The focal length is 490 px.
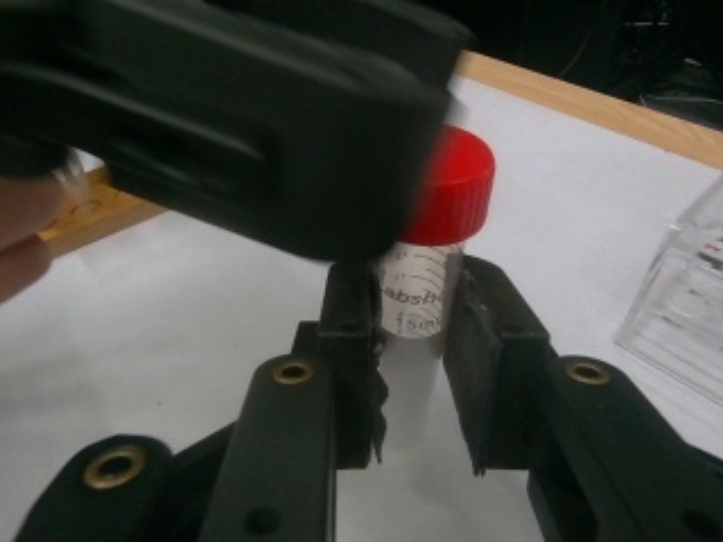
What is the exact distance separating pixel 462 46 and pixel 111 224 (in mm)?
315

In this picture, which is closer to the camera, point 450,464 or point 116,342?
point 450,464

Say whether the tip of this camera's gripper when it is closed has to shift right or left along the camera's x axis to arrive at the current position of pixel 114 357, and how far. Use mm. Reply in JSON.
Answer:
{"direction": "left", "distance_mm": 139}

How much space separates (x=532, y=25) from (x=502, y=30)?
0.082 meters

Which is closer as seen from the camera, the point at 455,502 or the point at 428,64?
the point at 428,64

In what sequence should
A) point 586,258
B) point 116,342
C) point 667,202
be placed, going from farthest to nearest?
1. point 667,202
2. point 586,258
3. point 116,342

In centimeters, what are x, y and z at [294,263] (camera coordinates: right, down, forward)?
(-4.0, -0.5, 29.9)

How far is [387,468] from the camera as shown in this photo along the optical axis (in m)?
0.204

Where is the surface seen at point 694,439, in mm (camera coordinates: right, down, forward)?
(140, 71, 204)

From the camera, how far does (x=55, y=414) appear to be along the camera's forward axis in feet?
0.769

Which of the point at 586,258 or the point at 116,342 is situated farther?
the point at 586,258

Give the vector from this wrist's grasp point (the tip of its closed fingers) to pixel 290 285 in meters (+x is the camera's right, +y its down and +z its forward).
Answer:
(-0.050, 0.002, 0.174)

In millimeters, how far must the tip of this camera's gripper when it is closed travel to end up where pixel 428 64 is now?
52

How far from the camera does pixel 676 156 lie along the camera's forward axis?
1.169 feet

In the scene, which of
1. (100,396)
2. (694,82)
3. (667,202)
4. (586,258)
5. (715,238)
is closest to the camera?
(715,238)

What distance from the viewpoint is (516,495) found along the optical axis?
0.193 meters

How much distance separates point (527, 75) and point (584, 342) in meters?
0.377

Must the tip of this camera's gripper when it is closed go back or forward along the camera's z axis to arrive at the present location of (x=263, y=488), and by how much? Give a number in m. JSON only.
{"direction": "back", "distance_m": 0.054}

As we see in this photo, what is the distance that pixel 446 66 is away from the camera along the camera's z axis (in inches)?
3.05

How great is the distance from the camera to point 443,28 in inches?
2.97

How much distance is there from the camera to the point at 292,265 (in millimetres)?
298

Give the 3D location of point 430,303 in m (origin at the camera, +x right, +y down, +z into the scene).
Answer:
(0.013, 0.006, 0.095)

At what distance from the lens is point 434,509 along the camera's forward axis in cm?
19.1

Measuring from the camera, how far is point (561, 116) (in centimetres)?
41.0

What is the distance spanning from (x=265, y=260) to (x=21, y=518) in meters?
0.169

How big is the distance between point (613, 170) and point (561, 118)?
0.083 meters

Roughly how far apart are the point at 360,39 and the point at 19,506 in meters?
0.234
